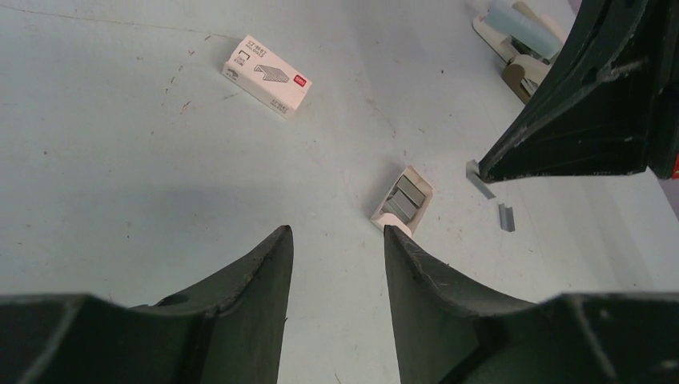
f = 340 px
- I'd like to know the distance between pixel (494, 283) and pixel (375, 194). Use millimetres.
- It's about 137 mm.
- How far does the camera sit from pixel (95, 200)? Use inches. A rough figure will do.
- I'd estimate 7 in.
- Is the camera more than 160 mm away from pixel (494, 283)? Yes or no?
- yes
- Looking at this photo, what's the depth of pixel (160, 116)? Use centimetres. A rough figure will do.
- 20 cm.
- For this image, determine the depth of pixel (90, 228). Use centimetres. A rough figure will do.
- 17 cm from the camera.
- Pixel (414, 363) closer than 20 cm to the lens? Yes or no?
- yes
